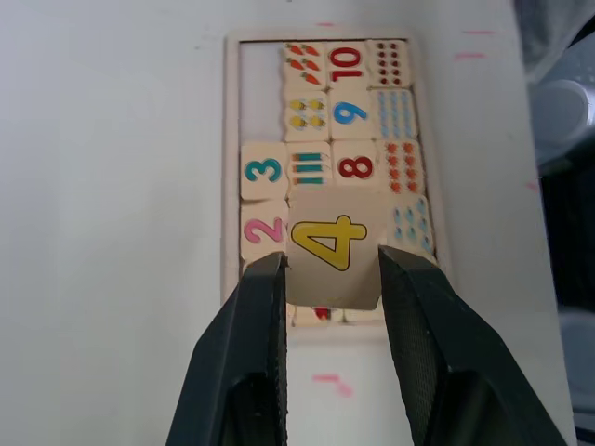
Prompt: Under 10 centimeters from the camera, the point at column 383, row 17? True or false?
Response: false

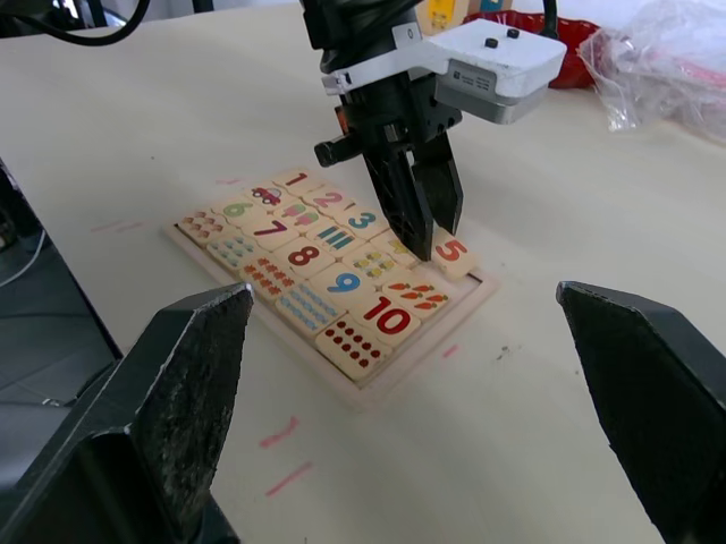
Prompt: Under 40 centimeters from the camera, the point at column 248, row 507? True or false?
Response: true

